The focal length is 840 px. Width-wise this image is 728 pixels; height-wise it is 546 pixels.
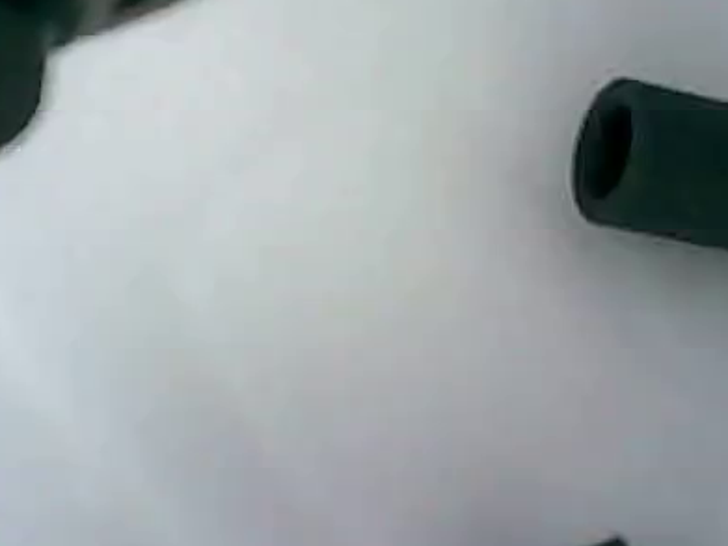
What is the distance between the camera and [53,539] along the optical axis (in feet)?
0.299

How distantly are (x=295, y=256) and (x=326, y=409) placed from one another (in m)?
0.020

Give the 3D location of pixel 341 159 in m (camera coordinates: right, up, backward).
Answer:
(-0.003, 0.015, -0.112)

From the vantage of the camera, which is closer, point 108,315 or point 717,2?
point 108,315

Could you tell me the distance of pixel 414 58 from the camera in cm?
11.8

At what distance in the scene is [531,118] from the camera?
0.404 ft

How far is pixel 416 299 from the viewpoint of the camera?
0.366 feet

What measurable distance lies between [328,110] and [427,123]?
0.047 feet

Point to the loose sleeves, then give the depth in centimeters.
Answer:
(725, 176), 10.8 centimeters

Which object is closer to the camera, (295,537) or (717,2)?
(295,537)

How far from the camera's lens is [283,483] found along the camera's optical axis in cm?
10.1

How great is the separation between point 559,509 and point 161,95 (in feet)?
0.243

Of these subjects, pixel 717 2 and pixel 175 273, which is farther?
pixel 717 2

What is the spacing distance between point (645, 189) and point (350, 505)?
2.11 inches

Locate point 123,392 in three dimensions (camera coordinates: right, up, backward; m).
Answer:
(-0.028, -0.014, -0.096)

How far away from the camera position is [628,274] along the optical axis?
124mm

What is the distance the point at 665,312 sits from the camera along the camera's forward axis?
12.5 centimetres

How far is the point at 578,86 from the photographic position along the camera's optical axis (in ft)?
0.416
